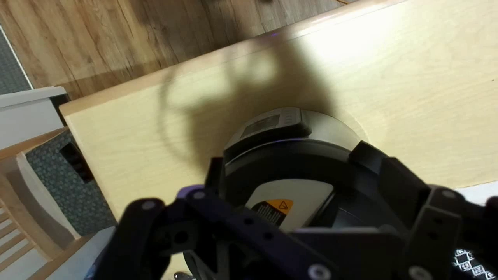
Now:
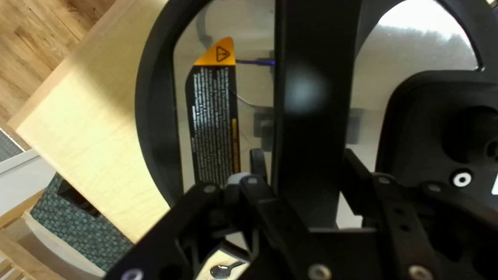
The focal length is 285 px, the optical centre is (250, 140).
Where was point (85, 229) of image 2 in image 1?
[71, 188]
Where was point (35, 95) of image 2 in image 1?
[93, 97]
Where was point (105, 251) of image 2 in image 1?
[81, 211]
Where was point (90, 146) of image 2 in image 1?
[121, 152]
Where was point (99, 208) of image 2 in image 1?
[106, 197]
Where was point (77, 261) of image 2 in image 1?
[51, 209]
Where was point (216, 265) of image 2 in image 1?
[180, 272]
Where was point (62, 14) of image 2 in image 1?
out of view
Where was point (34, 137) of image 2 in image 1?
[78, 127]
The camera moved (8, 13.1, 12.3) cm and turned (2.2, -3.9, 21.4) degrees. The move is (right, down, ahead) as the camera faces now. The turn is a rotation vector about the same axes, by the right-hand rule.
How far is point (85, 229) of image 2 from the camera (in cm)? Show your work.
Match in image 1: (71, 188)
Lens distortion: small
Corrected for the turn = (71, 188) rotated by (-2.2, 3.9, -21.4) degrees = (125, 254)
Shift in x = 125 - 85 = 40 px
Pixels from centre = 125 - 250 = -125 px
Depth = (focal length * move right - pixels from centre * move ahead) / shift = (285 * 8 - (-125) * 12.3) / 40 = (2280 - (-1537.5)) / 40 = 3817.5 / 40 = 95.4 cm
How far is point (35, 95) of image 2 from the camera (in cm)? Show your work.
Match in image 1: (93, 97)
Lens distortion: small
Corrected for the turn = (93, 97) rotated by (-2.2, 3.9, -21.4) degrees = (115, 164)
Shift in x = 115 - 35 = 80 px
Pixels from centre = 115 - 250 = -135 px
Depth = (focal length * move right - pixels from centre * move ahead) / shift = (285 * 8 - (-135) * 12.3) / 80 = (2280 - (-1660.5)) / 80 = 3940.5 / 80 = 49.3 cm
